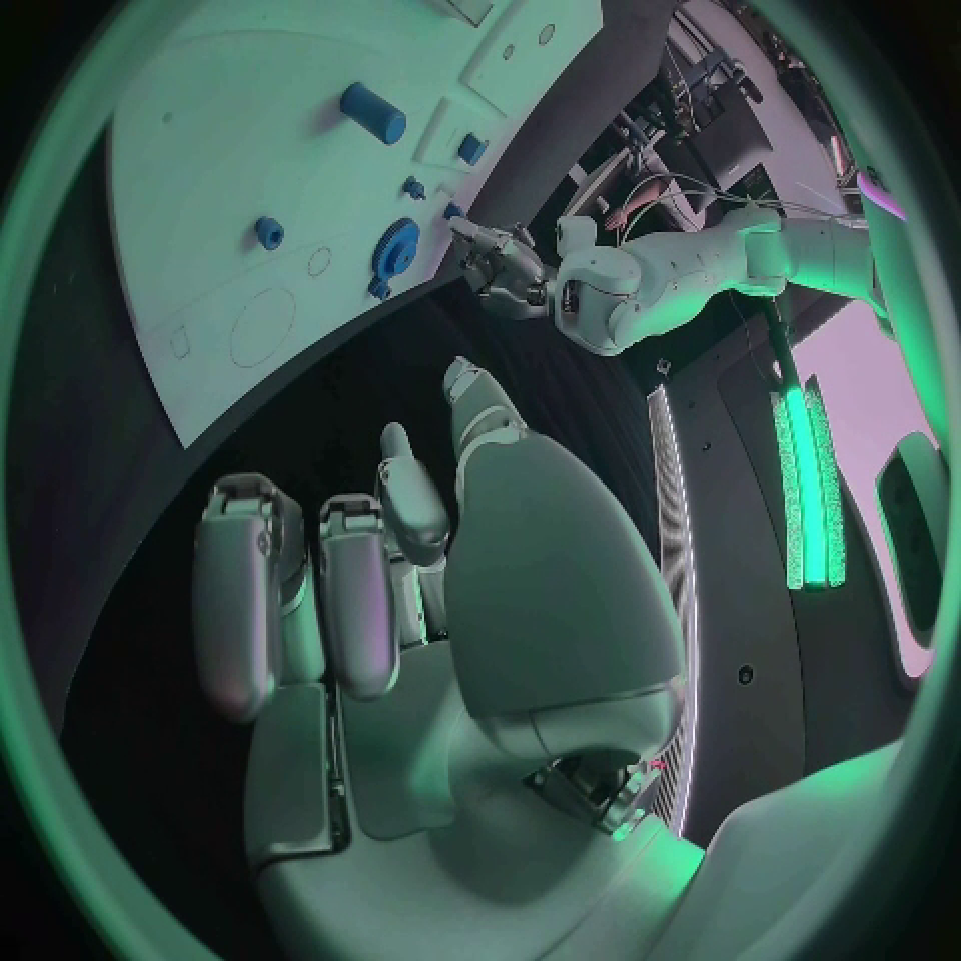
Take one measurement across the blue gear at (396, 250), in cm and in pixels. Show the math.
Physical span ≈ 7.8 cm
Edge pixels: (370, 290), (415, 222)
Apparent span = sqrt((415 - 370)^2 + (290 - 222)^2) = 82 px
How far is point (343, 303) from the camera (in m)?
0.243
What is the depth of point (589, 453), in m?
1.119
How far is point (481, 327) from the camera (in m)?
0.906
